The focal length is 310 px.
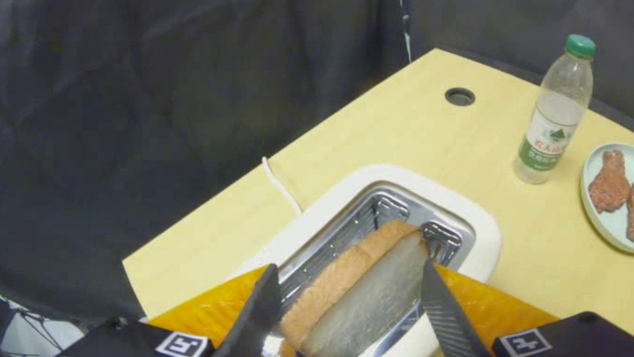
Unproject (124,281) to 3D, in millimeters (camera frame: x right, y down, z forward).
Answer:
(-539, 334, 674)

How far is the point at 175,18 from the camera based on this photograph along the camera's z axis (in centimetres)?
40.2

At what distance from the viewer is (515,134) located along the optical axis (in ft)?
1.279

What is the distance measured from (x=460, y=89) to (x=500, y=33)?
18.7cm

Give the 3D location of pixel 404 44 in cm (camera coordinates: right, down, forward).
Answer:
(20.6, -37.5, 65.5)

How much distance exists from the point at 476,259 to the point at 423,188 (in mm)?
60

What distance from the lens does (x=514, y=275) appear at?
0.265m

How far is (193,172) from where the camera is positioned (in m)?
0.615

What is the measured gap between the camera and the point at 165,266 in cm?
35.2

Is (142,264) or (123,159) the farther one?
(123,159)

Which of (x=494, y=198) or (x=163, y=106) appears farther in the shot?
(x=163, y=106)

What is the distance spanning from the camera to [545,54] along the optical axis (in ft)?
1.383

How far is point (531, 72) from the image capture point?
1.572 ft

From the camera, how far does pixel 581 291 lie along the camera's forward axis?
223 millimetres

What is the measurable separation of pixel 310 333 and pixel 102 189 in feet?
1.972

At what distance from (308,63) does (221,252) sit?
459mm

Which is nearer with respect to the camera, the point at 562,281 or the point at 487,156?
the point at 562,281

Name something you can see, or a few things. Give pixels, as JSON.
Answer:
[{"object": "tan bread slice", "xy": [358, 296]}]
